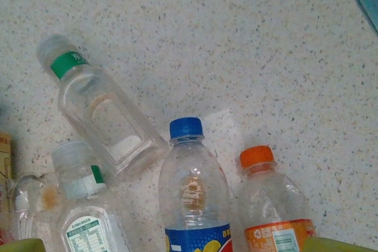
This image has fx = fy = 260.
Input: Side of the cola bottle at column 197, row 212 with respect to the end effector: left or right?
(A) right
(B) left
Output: (A) right
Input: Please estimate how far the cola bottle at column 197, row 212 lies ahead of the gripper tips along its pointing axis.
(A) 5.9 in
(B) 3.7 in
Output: (B) 3.7 in
